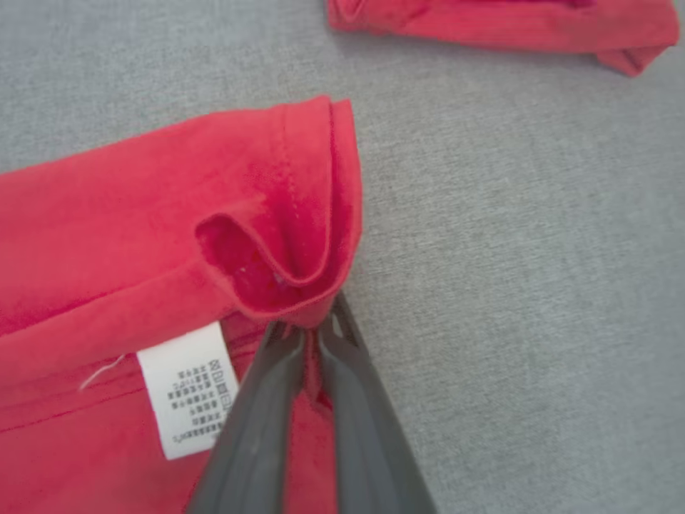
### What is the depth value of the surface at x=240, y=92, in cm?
Approximately 14.5 centimeters.

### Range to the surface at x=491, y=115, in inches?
Approximately 5.9 inches.

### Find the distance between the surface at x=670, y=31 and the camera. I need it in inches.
I'd say 5.7 inches.

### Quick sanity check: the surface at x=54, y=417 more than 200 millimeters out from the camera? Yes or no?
no

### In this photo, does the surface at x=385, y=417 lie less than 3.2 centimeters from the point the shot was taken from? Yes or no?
no

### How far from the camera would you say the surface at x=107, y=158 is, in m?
About 0.124 meters from the camera.

